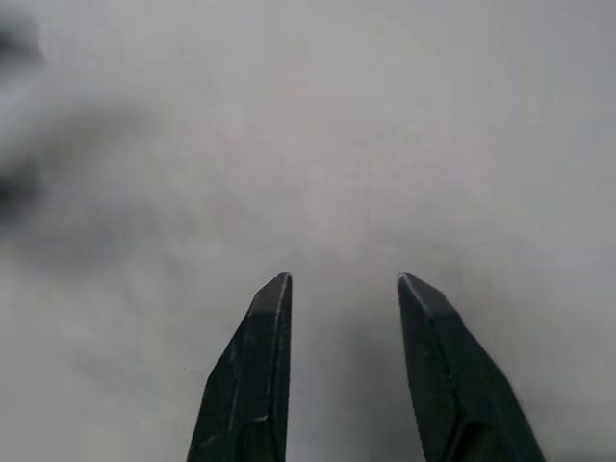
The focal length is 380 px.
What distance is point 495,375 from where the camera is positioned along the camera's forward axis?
0.068 metres

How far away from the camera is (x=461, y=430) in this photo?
6.2 centimetres

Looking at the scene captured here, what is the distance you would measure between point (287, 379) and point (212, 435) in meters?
0.020

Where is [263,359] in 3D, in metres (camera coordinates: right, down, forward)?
(-0.007, 0.024, 0.069)

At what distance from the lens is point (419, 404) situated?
7.9 cm

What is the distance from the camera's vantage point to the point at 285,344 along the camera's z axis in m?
0.076

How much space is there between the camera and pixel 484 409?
2.42 inches

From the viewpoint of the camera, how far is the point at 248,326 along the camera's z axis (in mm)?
76

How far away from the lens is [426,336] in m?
0.078

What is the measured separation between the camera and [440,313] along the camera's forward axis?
0.261 ft

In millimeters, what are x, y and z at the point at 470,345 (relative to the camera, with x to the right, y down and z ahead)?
(32, 22, 72)

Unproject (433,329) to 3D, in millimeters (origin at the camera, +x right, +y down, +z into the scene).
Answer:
(26, 20, 76)

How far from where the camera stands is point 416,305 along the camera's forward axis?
0.282ft
